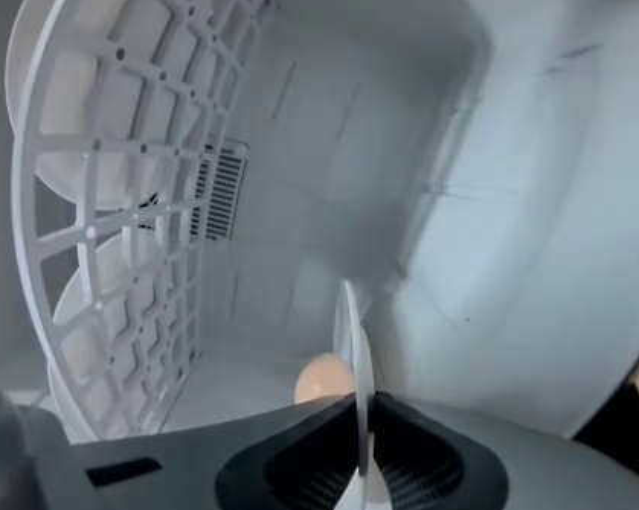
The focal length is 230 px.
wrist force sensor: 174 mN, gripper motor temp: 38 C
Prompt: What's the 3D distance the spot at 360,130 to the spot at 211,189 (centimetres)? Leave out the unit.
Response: 14.7

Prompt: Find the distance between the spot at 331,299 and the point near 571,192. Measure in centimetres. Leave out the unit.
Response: 22.2

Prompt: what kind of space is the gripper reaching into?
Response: It's inside a pale, smooth-walled container or compartment with a vented panel.

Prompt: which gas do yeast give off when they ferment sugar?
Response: Carbon dioxide

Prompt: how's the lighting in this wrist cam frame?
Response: Dim and cool-toned, brighter at right

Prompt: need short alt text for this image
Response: Gripper holding a thin white disc-like item near a white rack

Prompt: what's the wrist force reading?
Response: The wrist force sensor reads 174 mN.

